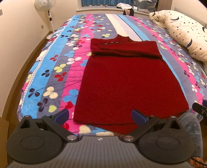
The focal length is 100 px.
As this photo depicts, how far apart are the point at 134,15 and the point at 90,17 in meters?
1.236

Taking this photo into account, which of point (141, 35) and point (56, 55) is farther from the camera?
point (141, 35)

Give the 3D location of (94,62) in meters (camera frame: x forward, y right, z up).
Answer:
(0.470, -0.034, 0.118)

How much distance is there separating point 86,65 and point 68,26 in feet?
2.538

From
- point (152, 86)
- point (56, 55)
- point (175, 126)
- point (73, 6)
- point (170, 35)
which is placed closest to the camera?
point (175, 126)

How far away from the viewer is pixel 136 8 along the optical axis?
1.632 m

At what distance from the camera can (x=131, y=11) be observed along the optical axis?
158.4cm

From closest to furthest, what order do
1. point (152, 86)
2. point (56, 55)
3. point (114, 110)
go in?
point (114, 110) < point (152, 86) < point (56, 55)

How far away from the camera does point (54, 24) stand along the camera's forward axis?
66.79 inches

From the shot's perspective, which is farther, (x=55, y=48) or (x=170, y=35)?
(x=170, y=35)

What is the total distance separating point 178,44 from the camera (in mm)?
800

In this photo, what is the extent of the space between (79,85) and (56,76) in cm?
13.6

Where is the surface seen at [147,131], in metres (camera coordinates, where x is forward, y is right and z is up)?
(0.068, 0.039, -0.038)

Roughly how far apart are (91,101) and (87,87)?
0.063 m

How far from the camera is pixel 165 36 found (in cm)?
88.3

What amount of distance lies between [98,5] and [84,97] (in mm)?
2744

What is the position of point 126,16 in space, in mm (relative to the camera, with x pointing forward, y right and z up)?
(1309, 451, 1228)

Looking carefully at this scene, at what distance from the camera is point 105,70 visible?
44.8cm

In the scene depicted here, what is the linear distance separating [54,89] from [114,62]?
1.041 ft

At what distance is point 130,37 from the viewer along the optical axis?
724 millimetres

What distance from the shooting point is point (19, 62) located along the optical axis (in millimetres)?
1051

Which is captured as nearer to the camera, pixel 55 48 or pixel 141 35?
pixel 55 48

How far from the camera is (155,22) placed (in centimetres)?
118.4
